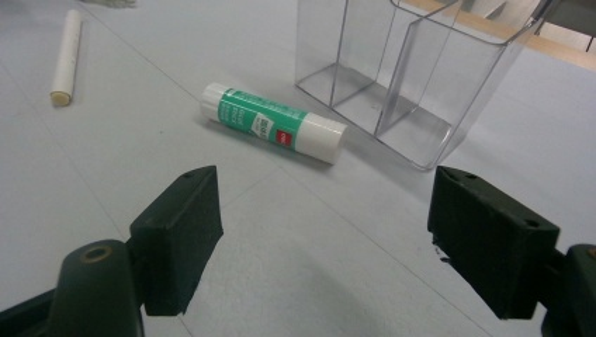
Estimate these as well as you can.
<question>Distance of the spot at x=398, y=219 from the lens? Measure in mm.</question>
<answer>172 mm</answer>
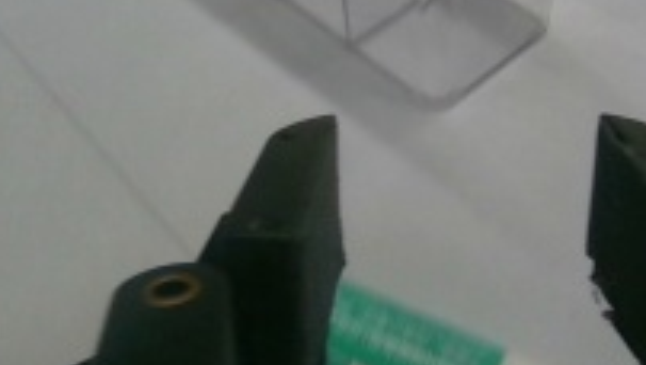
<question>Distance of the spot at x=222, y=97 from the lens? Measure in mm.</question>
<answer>232 mm</answer>
